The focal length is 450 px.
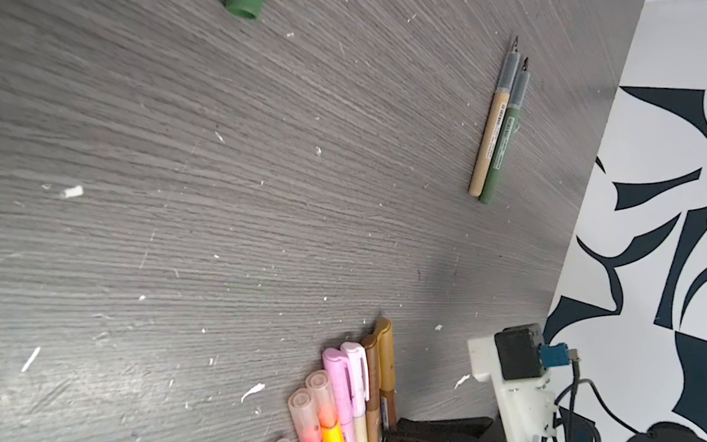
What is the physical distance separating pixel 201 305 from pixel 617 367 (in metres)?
0.715

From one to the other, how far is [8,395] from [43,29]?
114 mm

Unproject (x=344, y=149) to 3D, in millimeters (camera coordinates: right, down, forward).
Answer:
(-6, -37, 259)

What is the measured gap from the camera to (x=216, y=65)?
0.188 m

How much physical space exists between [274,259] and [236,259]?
0.024 meters

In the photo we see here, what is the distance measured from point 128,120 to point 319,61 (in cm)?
10.1

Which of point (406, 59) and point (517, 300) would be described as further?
point (517, 300)

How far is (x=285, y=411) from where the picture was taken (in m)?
0.261

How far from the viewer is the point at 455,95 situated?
0.342 meters

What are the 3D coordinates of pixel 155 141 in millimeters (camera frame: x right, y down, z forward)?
(-76, -28, 173)

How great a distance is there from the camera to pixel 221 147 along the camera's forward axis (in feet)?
0.644

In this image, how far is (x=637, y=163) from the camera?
73.5 centimetres

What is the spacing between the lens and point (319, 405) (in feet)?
0.881

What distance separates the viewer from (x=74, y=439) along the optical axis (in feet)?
0.543

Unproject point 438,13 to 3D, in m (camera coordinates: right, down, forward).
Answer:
(0.053, -0.122, 0.304)

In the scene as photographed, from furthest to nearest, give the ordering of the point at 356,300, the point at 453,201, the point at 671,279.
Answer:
the point at 671,279
the point at 453,201
the point at 356,300

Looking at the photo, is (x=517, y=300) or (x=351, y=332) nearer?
(x=351, y=332)

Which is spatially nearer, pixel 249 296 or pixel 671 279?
pixel 249 296

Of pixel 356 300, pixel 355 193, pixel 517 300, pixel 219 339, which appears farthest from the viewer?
pixel 517 300

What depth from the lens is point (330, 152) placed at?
0.251 m

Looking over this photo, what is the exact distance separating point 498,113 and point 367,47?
0.552 feet

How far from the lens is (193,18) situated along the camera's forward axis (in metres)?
0.177

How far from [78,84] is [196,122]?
0.045 m
